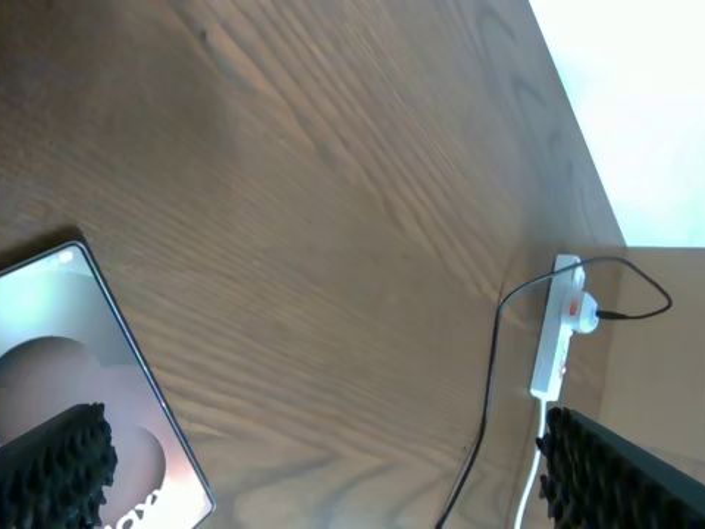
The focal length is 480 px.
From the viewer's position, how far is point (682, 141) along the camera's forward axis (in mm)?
719

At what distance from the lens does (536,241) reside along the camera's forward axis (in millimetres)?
635

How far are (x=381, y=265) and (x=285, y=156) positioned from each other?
12.3 cm

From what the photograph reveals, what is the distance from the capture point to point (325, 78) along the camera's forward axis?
310mm

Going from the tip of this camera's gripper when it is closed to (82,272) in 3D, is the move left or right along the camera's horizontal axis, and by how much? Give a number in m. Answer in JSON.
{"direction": "left", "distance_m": 0.107}

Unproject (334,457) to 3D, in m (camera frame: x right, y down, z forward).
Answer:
(-0.014, 0.140, 0.344)

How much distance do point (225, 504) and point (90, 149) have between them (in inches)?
8.08

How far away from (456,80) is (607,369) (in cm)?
80.8

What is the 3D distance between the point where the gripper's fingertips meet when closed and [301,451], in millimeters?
243

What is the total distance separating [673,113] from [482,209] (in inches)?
15.01

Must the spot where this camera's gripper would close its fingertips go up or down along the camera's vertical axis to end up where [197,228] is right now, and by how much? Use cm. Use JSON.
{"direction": "up", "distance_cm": 5.3}

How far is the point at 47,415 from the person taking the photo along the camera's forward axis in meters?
0.187

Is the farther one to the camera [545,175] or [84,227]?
[545,175]

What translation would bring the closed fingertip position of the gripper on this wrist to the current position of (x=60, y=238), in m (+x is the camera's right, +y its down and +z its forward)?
(-0.118, -0.045, 0.100)

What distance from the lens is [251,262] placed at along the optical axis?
0.900ft

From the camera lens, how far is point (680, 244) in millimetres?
1022

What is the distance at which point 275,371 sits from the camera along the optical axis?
0.964ft

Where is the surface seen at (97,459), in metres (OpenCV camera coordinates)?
(-0.051, 0.039, 0.094)

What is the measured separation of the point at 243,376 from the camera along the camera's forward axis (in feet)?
0.901

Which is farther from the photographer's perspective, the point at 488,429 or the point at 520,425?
the point at 520,425

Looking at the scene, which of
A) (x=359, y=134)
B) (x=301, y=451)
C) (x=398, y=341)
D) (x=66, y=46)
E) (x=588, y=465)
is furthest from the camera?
(x=398, y=341)

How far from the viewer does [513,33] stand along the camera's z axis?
0.531 metres

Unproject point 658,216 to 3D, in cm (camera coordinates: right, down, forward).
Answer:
(59.4, -9.3, 93.8)

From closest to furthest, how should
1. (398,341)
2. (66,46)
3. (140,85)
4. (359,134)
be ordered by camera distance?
(66,46) < (140,85) < (359,134) < (398,341)

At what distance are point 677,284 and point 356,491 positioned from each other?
93.0 centimetres

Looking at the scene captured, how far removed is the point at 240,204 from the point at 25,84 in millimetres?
112

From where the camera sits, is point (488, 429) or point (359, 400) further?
point (488, 429)
